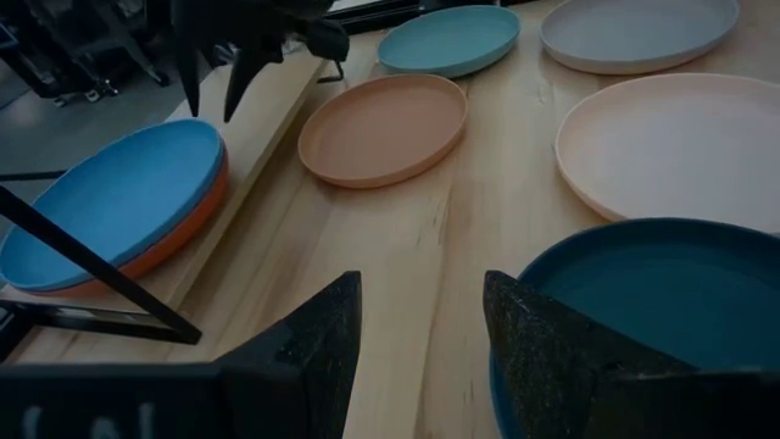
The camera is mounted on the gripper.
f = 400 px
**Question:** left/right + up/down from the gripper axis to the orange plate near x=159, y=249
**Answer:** 183 mm to the left, 61 mm down

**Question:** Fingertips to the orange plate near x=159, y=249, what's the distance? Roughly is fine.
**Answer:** 256 mm

